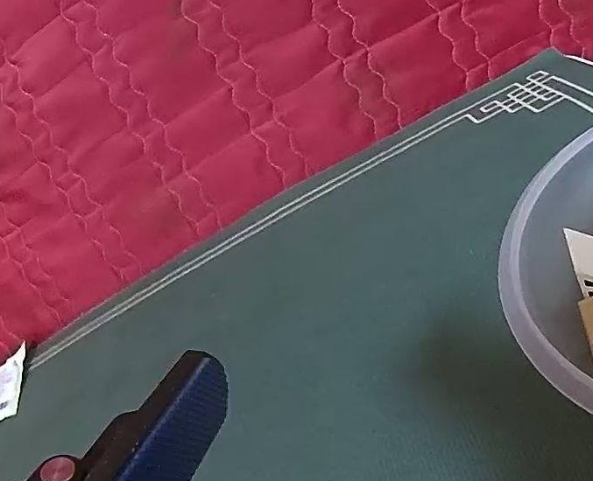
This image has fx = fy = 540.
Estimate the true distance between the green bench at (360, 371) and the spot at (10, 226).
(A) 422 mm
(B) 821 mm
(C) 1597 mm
A
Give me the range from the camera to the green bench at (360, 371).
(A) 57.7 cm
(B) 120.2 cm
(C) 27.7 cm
C
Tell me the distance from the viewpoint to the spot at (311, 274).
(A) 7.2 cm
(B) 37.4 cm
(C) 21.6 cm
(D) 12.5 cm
B
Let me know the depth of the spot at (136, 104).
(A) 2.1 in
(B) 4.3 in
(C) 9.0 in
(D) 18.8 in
D
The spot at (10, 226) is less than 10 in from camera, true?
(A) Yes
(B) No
B
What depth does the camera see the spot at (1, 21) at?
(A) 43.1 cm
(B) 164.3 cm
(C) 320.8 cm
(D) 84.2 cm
A
